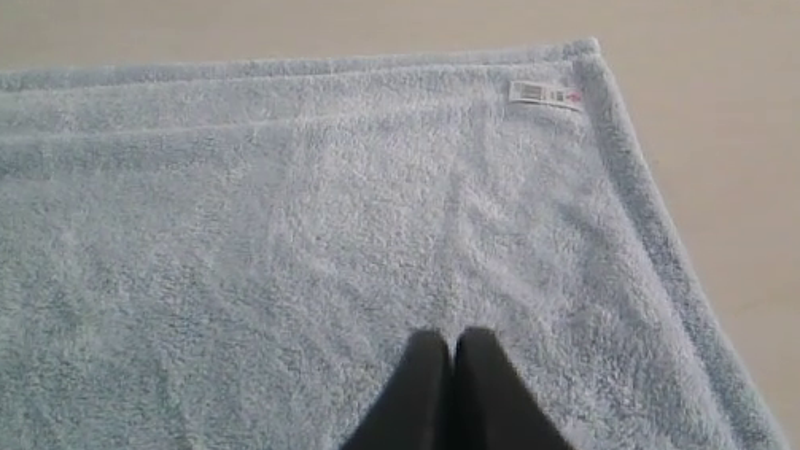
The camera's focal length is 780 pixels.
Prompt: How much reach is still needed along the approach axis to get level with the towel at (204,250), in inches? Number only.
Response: 10

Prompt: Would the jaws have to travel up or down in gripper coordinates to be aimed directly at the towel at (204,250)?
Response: down

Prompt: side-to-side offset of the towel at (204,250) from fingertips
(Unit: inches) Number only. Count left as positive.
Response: 5

